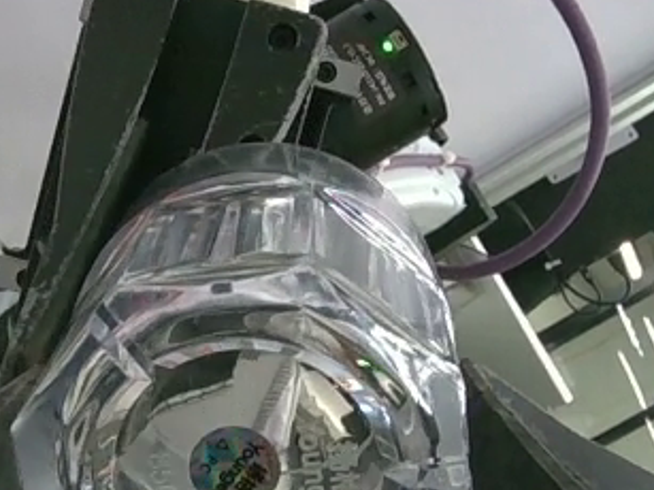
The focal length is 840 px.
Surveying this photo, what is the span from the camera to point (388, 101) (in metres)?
0.298

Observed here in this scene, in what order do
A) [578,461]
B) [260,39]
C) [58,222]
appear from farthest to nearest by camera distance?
[260,39] > [58,222] > [578,461]

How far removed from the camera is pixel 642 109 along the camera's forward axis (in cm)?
85.5

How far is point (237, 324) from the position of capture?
11.4cm

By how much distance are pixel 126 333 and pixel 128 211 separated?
73 millimetres

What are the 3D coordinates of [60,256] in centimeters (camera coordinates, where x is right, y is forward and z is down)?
(-5.5, 16.9, 0.2)

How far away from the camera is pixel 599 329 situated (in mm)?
4182

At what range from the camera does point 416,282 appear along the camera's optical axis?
142mm

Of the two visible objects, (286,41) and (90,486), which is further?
(286,41)

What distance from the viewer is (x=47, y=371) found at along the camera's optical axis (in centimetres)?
12.2

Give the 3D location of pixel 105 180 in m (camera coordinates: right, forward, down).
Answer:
(-0.050, 0.186, -0.015)

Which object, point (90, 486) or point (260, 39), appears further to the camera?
point (260, 39)

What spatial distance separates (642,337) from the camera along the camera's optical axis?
4.052 m

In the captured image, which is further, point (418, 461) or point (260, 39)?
point (260, 39)

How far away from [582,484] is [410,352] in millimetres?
32

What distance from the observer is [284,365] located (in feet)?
0.377

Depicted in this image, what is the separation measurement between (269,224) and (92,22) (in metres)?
0.102

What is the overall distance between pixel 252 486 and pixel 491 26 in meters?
0.734

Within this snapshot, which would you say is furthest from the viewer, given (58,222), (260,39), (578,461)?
(260,39)

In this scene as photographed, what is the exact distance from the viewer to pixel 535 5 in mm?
793

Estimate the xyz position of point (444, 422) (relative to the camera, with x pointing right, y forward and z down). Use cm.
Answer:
(1.6, 11.6, 2.5)

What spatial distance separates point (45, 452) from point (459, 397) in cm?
6.0

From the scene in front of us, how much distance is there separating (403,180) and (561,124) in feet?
1.424
